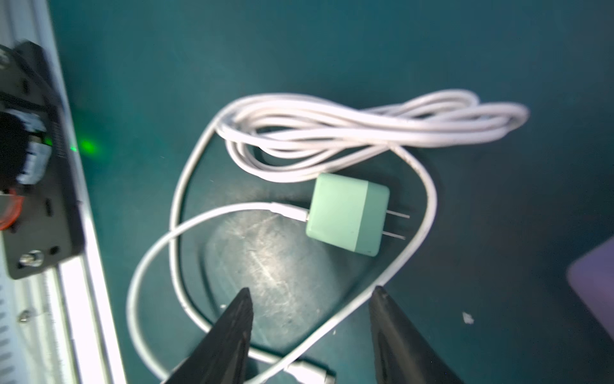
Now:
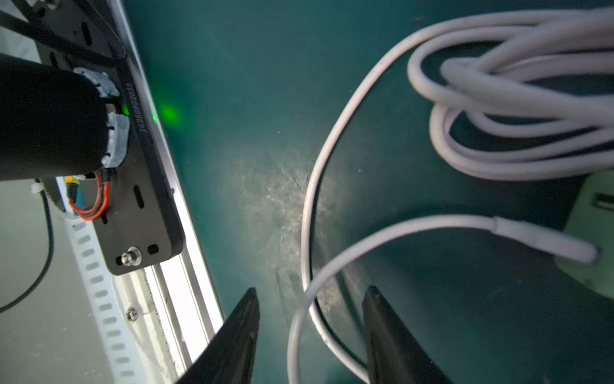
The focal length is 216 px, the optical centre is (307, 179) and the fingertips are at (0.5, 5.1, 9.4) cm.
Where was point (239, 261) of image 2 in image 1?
[127, 253]
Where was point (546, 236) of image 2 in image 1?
[291, 210]
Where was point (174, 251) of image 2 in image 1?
[74, 251]
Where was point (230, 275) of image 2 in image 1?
[119, 265]
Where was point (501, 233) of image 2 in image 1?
[274, 211]
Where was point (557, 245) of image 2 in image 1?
[297, 214]
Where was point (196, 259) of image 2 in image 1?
[94, 259]
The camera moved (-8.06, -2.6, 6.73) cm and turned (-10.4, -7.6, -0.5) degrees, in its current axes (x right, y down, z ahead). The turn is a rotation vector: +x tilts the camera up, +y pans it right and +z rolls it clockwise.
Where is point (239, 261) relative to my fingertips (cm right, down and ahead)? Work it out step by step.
Same point in image 1: (127, 253)
Lens distortion: small
Without the rotation = (127, 253) rotated by (10.4, 7.6, 0.5) degrees = (176, 205)
Shift in x = 176 - 239 = -63 px
Pixels from centre = 176 - 307 = -131 px
Depth = (focal length × move right - pixels from centre × move ahead) / shift = (216 × (-8.06) - (-131) × 6.73) / (-63) = (-1740.96 - (-881.63)) / (-63) = -859.33 / (-63) = 13.6 cm
Right of the camera ≈ -4.3 cm
Down from the camera ≈ 4.8 cm
From the fingertips = (right, down, depth) - fingertips = (-4.3, 4.8, 13.6) - (0.5, 5.1, 9.4) = (-4.8, -0.3, 4.2) cm
Would closing now pinch that exact spot? no
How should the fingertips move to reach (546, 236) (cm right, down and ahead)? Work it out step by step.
Same point in image 1: (291, 210)
Lens distortion: small
Without the rotation = (291, 210) rotated by (10.4, 7.6, 0.5) degrees = (320, 170)
Shift in x = 320 - 546 = -226 px
Pixels from centre = 320 - 307 = 13 px
Depth = (focal length × move right - pixels from centre × move ahead) / shift = (216 × (-8.06) - 13 × 6.73) / (-226) = (-1740.96 - 87.49) / (-226) = -1828.45 / (-226) = 8.1 cm
Right of the camera = (x - centre x) × depth / focal length = (546 - 307) × 8.1 / 216 = 9.0 cm
Down from the camera = (y - centre y) × depth / focal length = (236 - 179) × 8.1 / 216 = 2.1 cm
From the fingertips = (right, down, depth) - fingertips = (9.0, 2.1, 8.1) - (0.5, 5.1, 9.4) = (8.5, -3.0, -1.3) cm
Would closing now pinch that exact spot? no
